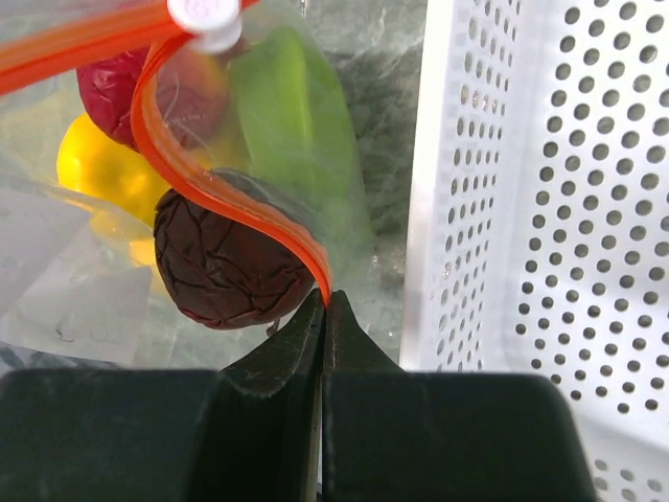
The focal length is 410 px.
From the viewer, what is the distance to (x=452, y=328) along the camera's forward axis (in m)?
0.187

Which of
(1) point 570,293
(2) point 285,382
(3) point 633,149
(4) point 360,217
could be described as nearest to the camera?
(2) point 285,382

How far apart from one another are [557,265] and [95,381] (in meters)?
0.218

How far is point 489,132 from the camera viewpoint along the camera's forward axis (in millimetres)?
190

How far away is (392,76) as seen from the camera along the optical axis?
9.26 inches

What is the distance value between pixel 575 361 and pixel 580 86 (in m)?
0.138

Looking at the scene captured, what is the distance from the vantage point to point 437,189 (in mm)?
151

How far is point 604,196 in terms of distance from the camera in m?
0.193

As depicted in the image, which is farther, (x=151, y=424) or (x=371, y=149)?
(x=371, y=149)

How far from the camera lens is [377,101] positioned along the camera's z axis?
242mm

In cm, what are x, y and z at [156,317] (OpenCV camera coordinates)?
(-17.4, 6.4, 38.2)

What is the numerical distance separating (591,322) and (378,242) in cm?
12.3

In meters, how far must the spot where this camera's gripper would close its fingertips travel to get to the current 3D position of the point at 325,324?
0.039

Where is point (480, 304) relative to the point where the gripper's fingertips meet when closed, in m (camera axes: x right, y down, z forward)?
(0.078, 0.011, 0.066)

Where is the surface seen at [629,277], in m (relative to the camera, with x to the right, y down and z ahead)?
(0.138, 0.014, 0.195)

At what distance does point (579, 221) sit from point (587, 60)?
75mm

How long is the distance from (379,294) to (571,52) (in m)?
0.165

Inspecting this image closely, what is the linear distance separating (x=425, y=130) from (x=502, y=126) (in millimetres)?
70

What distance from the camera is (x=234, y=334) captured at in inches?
13.22

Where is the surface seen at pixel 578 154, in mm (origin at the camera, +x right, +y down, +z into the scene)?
(113, -45, 195)

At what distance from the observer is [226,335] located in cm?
34.1

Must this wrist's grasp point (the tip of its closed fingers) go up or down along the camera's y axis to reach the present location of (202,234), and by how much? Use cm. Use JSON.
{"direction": "up", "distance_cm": 2.4}

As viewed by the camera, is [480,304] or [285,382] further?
[480,304]

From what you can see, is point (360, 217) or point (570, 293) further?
point (360, 217)

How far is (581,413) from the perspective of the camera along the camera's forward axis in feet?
0.711

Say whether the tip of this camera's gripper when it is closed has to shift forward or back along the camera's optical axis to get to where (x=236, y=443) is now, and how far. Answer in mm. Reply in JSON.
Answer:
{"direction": "back", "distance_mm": 109}

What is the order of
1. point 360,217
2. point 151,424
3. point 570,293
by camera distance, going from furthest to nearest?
point 360,217
point 570,293
point 151,424
